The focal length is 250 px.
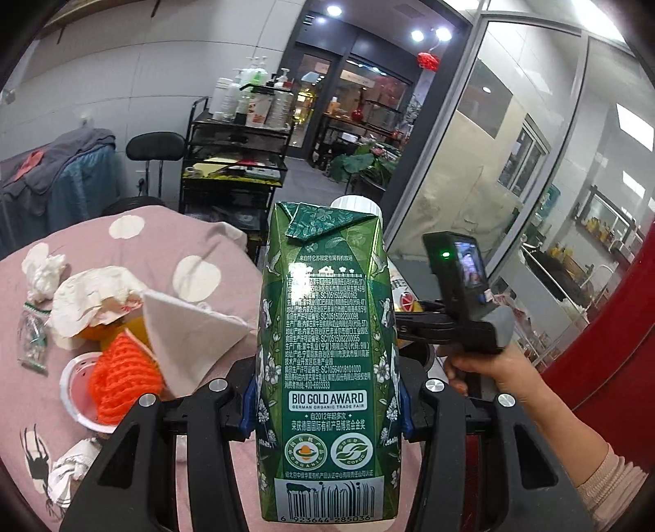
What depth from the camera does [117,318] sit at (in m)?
0.164

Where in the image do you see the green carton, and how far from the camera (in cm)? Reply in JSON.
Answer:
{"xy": [328, 356], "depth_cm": 7.5}

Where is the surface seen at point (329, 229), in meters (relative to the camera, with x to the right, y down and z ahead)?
(0.000, -0.017, 0.093)

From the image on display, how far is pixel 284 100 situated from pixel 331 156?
3414 mm

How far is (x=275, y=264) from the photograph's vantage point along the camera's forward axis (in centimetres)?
8.9

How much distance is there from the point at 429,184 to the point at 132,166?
1.834m

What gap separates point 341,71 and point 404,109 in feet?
4.567

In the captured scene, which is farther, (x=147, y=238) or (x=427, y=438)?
(x=147, y=238)

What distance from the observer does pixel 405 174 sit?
60.30 inches

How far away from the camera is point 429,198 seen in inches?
64.69

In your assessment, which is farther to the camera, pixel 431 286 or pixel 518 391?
pixel 431 286

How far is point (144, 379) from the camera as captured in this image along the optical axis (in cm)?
13.8

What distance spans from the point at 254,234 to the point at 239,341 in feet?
2.249

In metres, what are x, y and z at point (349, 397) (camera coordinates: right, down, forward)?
(0.006, 0.037, 0.070)

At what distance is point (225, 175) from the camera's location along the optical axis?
64.4 cm

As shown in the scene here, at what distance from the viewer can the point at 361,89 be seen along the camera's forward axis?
11.645 feet

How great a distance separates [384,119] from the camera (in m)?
3.884

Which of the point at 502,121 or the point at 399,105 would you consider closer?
the point at 502,121
